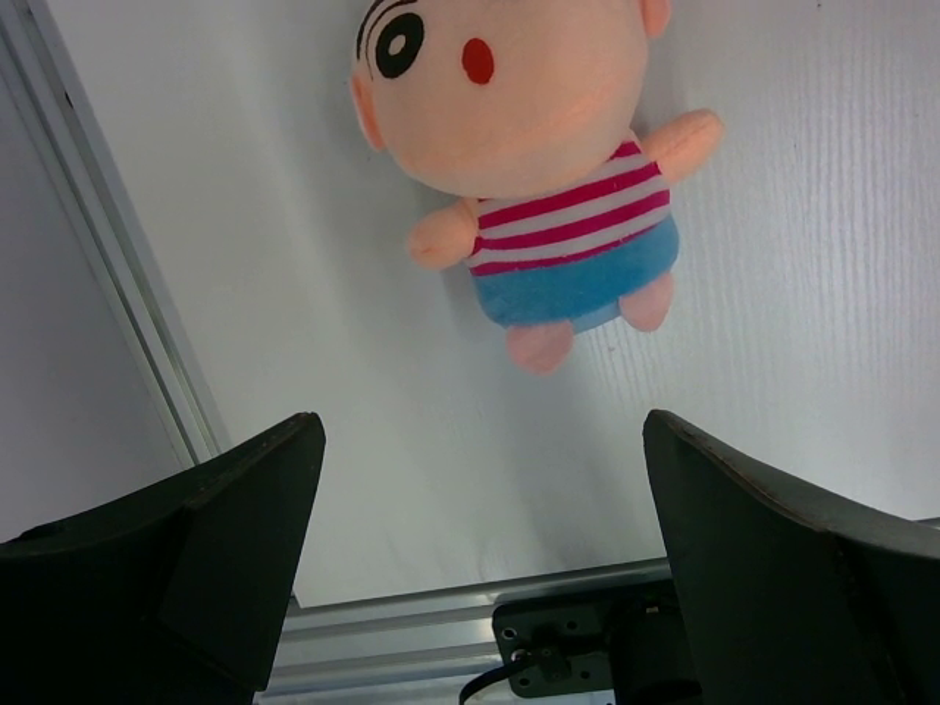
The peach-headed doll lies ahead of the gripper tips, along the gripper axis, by 4 in.
